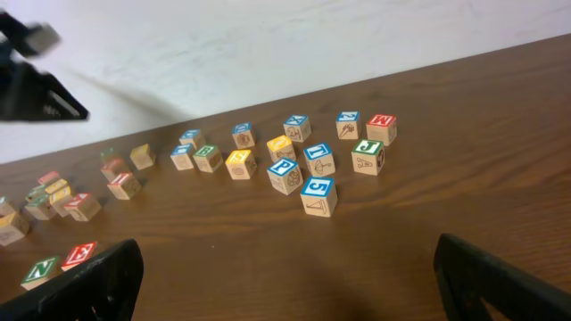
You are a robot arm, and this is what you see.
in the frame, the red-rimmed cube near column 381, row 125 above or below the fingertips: Above
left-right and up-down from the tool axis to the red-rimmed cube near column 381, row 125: Right by 0.13 m; down by 0.05 m
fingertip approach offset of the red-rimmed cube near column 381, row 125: 0.29 m
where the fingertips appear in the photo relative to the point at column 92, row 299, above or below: Above
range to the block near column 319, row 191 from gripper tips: 0.21 m
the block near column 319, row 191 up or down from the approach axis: Down
